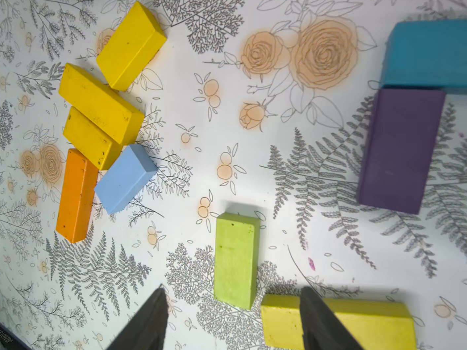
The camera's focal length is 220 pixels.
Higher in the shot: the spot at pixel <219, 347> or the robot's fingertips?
The robot's fingertips are higher in the shot.

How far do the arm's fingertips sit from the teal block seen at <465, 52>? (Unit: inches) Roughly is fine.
About 6 in straight-line.

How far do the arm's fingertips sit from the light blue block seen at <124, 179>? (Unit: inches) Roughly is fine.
About 6 in straight-line.

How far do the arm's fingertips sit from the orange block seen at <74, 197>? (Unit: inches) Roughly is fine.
About 8 in straight-line.

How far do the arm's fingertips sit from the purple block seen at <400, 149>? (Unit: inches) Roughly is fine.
About 4 in straight-line.

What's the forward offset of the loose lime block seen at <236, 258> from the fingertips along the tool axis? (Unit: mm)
The loose lime block seen at <236, 258> is 55 mm ahead.

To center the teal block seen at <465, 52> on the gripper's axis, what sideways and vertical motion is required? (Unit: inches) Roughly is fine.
To center the teal block seen at <465, 52> on the tool axis, the gripper moves 4 in to the right and 4 in up.

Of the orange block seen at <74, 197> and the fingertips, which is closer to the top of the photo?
The orange block seen at <74, 197> is closer to the top edge than the fingertips.

